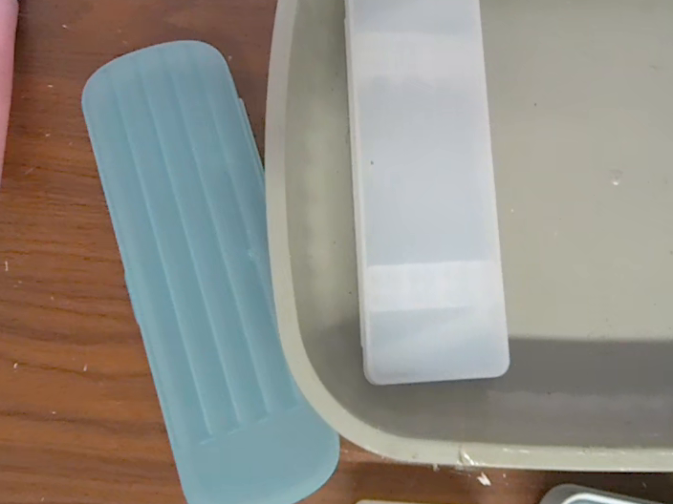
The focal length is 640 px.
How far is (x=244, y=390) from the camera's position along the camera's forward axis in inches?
12.34

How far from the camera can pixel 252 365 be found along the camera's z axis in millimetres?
315

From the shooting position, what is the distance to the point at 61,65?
0.350 metres

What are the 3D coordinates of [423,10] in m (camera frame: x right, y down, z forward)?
(0.045, -0.115, 0.317)

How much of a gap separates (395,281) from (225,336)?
0.280 ft

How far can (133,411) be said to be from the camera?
331 millimetres

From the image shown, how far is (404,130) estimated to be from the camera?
0.313 metres

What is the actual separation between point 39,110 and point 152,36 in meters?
0.069

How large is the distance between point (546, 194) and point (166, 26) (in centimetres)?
22.4

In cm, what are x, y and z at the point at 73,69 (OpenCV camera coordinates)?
(-14.1, -9.3, 35.0)

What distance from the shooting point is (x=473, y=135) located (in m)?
0.311

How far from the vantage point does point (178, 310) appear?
319 millimetres

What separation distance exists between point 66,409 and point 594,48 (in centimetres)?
32.9

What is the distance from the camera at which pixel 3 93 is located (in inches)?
12.77

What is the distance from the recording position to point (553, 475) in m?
0.325

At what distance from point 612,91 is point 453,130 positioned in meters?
0.102

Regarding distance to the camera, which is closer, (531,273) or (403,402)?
(403,402)

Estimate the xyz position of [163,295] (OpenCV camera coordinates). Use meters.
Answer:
(-0.082, 0.019, 0.321)

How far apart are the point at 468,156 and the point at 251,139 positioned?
0.110 metres

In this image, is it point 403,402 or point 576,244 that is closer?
point 403,402
